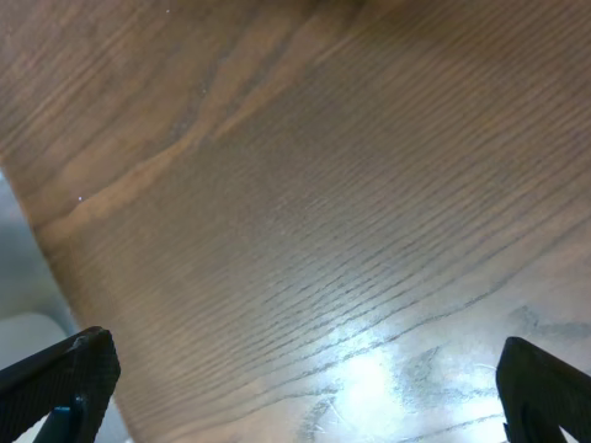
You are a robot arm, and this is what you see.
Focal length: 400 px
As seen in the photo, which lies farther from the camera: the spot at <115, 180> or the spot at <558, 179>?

The spot at <115, 180>.

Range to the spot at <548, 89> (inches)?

~8 in.

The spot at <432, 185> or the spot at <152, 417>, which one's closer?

The spot at <432, 185>.

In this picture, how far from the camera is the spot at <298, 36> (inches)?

~9 in.

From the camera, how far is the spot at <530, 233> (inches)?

~9 in.

